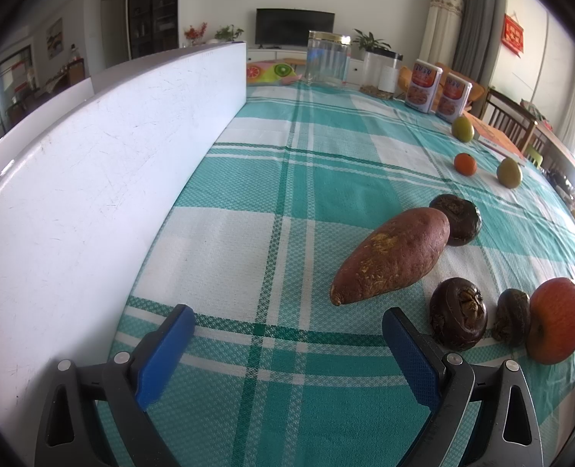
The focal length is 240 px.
the surface at (x=281, y=115) depth value (inches) = 11
measured depth of the surface at (x=287, y=323) (inches) = 5
distance from the surface at (x=382, y=70) to the surface at (x=380, y=148) (inches) = 12
the surface at (x=200, y=117) depth from viewpoint (inches) = 7
the surface at (x=380, y=148)/the surface at (x=195, y=389) closer to camera = surface at (x=195, y=389)
camera-nearest of the surface at (x=382, y=70) and the surface at (x=409, y=357) = surface at (x=409, y=357)
spatial distance the surface at (x=281, y=115) to the surface at (x=195, y=389) (inches) = 12
